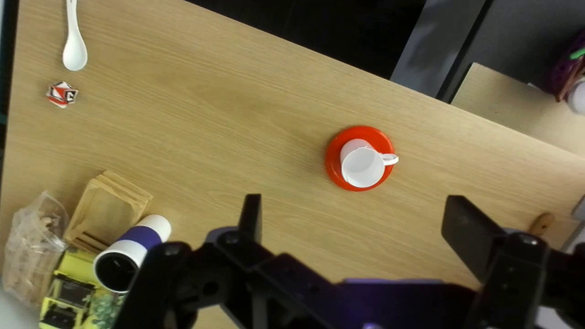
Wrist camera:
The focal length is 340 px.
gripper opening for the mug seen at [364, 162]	8.3 cm
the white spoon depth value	61.8 cm
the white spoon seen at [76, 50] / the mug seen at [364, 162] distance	56.4 cm
